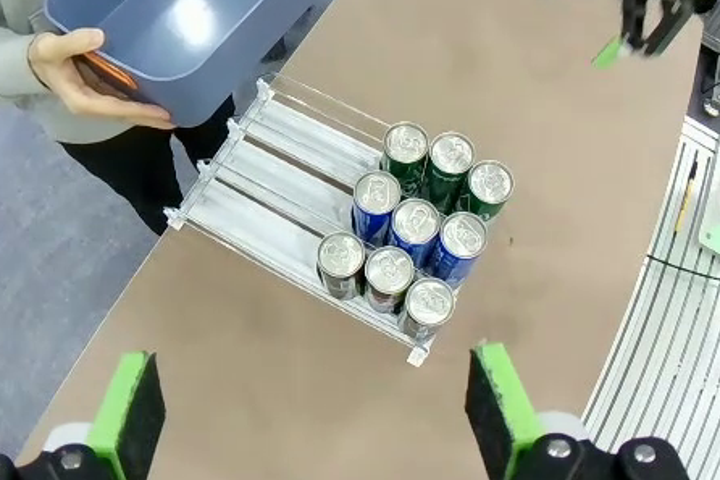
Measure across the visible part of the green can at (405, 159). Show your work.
Real size ≈ 4.7 cm
Edges: (383, 157), (425, 161)
Size in the image = sqrt((425 - 383)^2 + (161 - 157)^2) = 42 px
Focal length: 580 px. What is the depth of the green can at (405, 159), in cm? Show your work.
Distance from the camera = focal length * real size / size in the image = 580 * 4.7 / 42 = 64.9 cm
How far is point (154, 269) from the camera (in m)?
0.748
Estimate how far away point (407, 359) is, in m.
0.679
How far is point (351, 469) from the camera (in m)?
0.632
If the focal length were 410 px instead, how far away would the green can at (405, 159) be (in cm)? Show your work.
Distance from the camera = focal length * real size / size in the image = 410 * 4.7 / 42 = 45.9 cm
